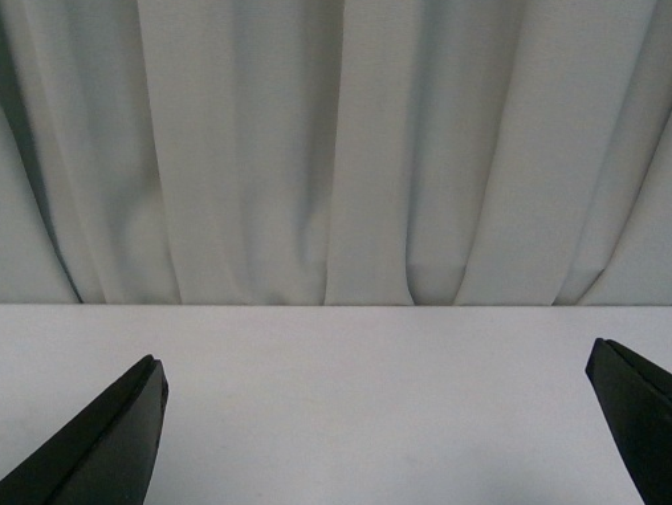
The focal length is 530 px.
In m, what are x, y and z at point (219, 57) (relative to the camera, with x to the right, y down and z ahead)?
(-0.080, -0.133, 0.354)

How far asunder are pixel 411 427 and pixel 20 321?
0.38 m

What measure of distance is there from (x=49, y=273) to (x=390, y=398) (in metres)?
0.34

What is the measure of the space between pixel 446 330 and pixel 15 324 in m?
0.42

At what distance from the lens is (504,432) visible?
0.41 meters

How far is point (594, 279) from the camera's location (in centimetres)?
50.6

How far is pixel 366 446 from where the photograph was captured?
0.40 m

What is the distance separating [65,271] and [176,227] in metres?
0.15

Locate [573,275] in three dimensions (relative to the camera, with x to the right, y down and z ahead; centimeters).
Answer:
(22.0, 2.1, 49.9)

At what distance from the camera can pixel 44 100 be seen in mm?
398

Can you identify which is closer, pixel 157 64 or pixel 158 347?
pixel 157 64

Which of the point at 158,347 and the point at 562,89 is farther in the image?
the point at 158,347

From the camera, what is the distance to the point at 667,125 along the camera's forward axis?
40.3 cm

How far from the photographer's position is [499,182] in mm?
419

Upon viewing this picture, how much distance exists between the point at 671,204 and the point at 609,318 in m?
0.13

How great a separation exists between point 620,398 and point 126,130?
1.311 feet

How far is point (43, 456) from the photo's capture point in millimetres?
71

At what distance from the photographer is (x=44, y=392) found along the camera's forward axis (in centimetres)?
43.0

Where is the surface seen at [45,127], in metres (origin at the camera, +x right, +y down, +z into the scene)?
(-0.236, -0.101, 0.414)

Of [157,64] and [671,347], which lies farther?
[671,347]

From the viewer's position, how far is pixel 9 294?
517mm
